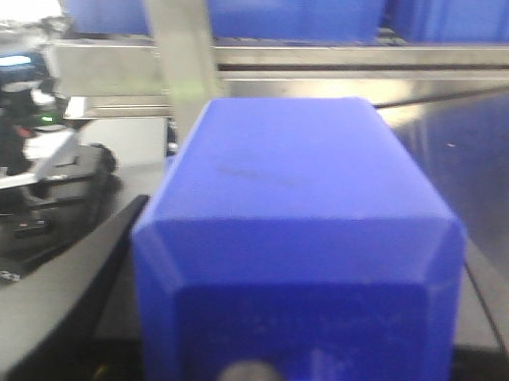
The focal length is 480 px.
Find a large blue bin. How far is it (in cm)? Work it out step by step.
Pixel: (298, 247)
Edge pixels: (133, 244), (464, 244)
Apparent size = 464 − 133 = 331 px
Physical size ≈ 4.5 cm
Depth = focal length × physical size / apparent size = 480 × 4.5 / 331 = 6.5 cm
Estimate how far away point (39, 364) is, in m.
0.061
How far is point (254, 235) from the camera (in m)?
0.066
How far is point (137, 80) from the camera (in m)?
0.606
